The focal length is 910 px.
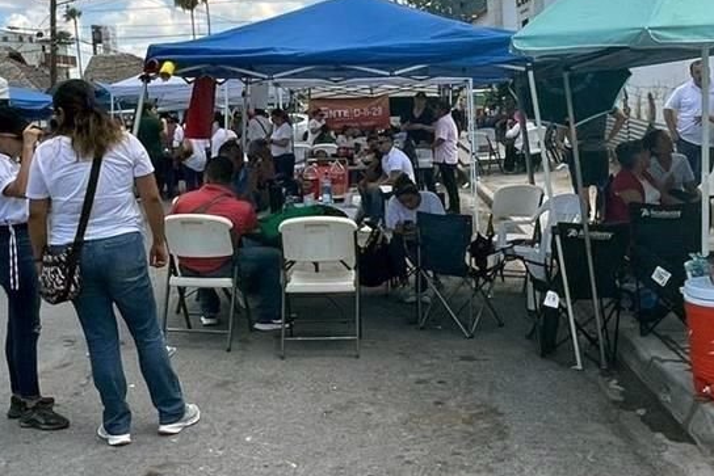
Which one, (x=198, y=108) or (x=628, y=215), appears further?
(x=198, y=108)

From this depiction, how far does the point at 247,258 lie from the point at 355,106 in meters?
19.4

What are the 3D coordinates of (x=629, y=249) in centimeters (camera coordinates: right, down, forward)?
(176, 7, 594)

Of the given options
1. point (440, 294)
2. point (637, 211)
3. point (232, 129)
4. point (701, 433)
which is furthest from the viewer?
point (232, 129)

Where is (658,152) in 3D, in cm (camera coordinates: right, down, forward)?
(246, -70, 744)

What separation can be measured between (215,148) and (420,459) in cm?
1029

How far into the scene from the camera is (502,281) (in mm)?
8647

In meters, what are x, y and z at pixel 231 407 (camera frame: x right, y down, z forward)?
(-0.72, 0.96, 5.28)

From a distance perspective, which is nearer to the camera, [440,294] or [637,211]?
[637,211]

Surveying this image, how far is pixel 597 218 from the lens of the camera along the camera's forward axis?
779 centimetres

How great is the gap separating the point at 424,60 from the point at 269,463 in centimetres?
371

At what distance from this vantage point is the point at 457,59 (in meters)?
6.91

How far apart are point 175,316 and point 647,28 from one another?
4.62m

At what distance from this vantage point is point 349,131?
24.0 meters

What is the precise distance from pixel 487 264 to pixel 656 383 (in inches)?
90.3

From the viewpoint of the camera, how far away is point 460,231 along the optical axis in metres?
6.71

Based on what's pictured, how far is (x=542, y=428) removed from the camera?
15.9 ft

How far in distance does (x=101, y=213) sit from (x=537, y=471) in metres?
2.38

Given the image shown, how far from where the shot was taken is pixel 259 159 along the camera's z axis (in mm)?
11258

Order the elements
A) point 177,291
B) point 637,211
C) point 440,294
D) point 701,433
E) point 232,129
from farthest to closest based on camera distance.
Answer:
point 232,129, point 177,291, point 440,294, point 637,211, point 701,433

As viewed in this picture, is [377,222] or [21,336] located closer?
[21,336]

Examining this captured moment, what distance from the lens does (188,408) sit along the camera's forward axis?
500 centimetres

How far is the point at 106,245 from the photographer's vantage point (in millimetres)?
4427
